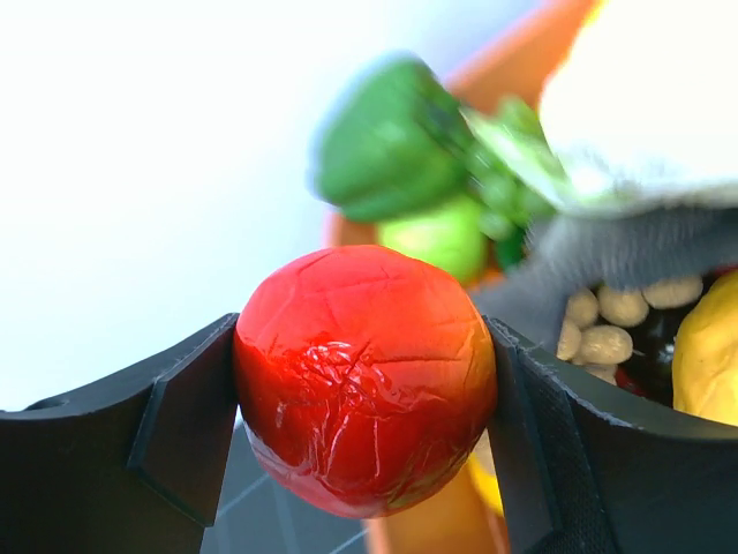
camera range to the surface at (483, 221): 0.268 m
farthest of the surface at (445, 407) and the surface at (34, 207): the surface at (34, 207)
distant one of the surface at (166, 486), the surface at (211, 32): the surface at (211, 32)
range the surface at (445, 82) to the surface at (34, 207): 0.282 m
